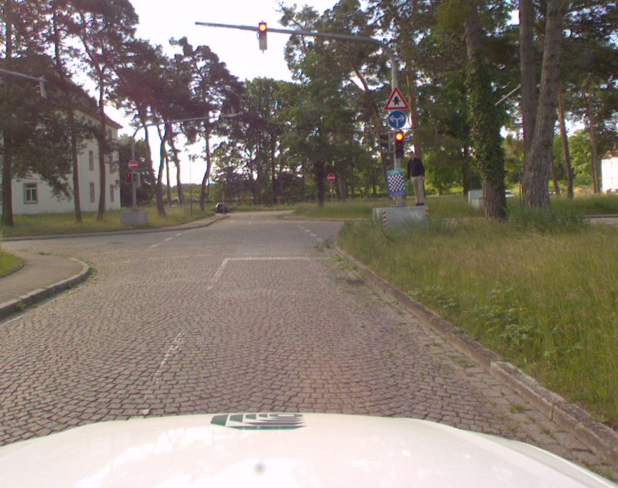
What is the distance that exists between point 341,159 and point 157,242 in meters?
29.3

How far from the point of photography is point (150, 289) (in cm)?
975

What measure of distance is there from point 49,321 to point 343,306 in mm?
4149

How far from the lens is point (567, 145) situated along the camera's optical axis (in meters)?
55.1

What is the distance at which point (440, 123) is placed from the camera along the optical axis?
1859 inches

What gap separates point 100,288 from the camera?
1058 centimetres

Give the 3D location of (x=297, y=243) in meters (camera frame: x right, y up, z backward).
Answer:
(-0.50, 0.05, -19.20)

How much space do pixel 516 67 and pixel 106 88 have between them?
30754mm

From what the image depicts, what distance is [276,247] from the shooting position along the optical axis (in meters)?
17.9

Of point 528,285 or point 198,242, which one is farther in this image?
point 198,242

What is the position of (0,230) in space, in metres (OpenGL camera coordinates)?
(-17.07, 0.74, -29.37)

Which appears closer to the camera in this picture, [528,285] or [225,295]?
[528,285]

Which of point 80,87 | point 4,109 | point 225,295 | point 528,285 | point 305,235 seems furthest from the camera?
point 80,87

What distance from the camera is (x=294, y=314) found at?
751 centimetres

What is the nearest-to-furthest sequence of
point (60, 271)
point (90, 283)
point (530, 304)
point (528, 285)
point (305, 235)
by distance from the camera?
point (530, 304) < point (528, 285) < point (90, 283) < point (60, 271) < point (305, 235)

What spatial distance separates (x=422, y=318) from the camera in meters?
7.66

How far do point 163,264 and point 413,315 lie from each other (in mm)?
8083

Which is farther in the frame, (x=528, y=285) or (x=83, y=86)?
(x=83, y=86)

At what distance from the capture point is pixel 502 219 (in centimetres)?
1893

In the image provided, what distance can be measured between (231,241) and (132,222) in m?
15.7

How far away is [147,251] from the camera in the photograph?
18.3 meters

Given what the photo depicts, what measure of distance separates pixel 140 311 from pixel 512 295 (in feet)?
15.7

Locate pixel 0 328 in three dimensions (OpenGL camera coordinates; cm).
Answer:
(-422, -114, -737)
